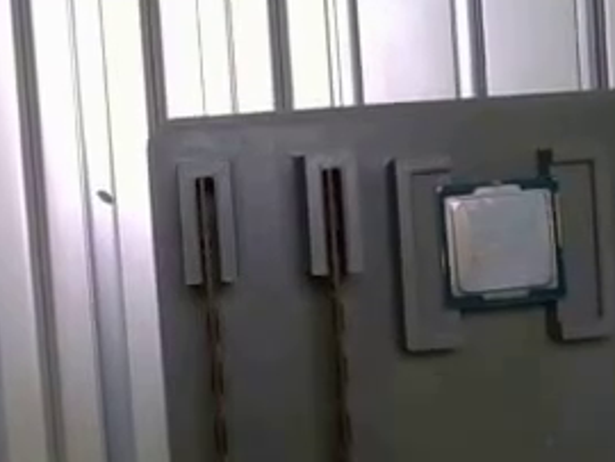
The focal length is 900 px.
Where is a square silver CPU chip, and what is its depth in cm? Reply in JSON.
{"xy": [502, 231], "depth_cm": 26.7}
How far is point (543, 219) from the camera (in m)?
0.27
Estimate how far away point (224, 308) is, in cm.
27.7
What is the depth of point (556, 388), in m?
0.28
